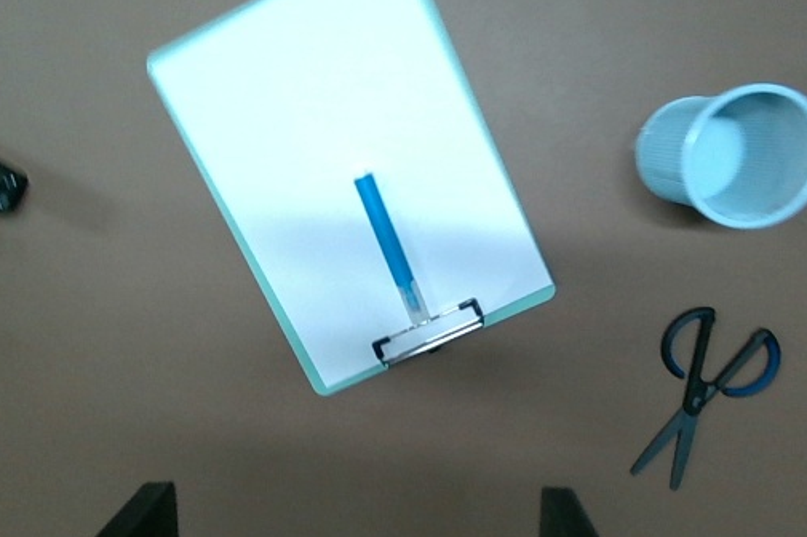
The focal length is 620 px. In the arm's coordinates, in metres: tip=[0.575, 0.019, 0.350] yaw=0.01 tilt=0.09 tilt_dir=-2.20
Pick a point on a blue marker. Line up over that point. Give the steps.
Blue marker: at (389, 242)
Where the gripper would land: (408, 272)
Error right in the image ≈ -0.015 m
Error up in the image ≈ 0.026 m
Image right, in the arm's axes = (cos(yaw), sin(yaw)) = (cos(0.01), sin(0.01)) = (1.000, 0.010)
Image up, in the arm's axes = (-sin(yaw), cos(yaw)) = (-0.010, 1.000)
Move = error right × image right + error up × image up = -0.015 × (1.000, 0.010) + 0.026 × (-0.010, 1.000) = (-0.015, 0.026) m
Target = tip + move = (0.575, 0.019) + (-0.015, 0.026) = (0.560, 0.045) m
Length of the move = √((-0.015)² + 0.026²) = 0.030 m
Lined up before the move (within 0.02 m)? 0.030 ≥ 0.02, so no
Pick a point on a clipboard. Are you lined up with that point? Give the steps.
Clipboard: at (328, 83)
Where the gripper would land: (408, 272)
Error right in the image ≈ -0.061 m
Error up in the image ≈ 0.150 m
Image right, in the arm's axes = (cos(yaw), sin(yaw)) = (cos(0.01), sin(0.01)) = (1.000, 0.010)
Image up, in the arm's axes = (-sin(yaw), cos(yaw)) = (-0.010, 1.000)
Move = error right × image right + error up × image up = -0.061 × (1.000, 0.010) + 0.150 × (-0.010, 1.000) = (-0.062, 0.149) m
Target = tip + move = (0.575, 0.019) + (-0.062, 0.149) = (0.513, 0.168) m
Length of the move = √((-0.062)² + 0.149²) = 0.161 m
Lined up (within 0.02 m)? 0.161 ≥ 0.02, so no
